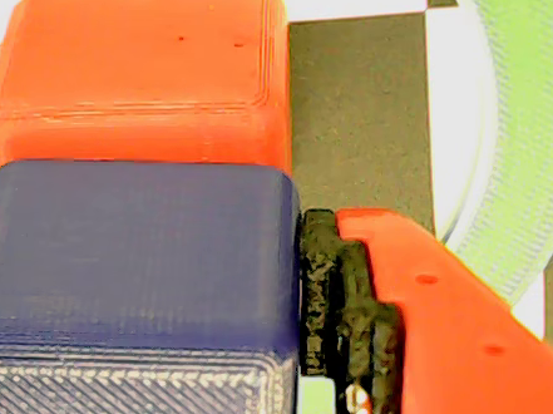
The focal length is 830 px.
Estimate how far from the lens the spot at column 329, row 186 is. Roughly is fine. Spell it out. eight centimetres
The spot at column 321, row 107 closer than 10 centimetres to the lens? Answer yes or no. yes
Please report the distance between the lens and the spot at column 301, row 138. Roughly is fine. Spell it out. eight centimetres
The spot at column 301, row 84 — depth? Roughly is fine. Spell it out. seven centimetres
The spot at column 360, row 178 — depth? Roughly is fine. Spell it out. eight centimetres
